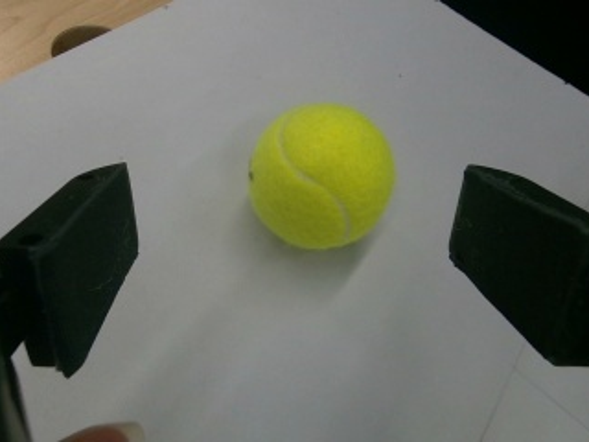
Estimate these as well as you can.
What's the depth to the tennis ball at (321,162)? 0.157 meters
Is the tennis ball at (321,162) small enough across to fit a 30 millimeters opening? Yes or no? No
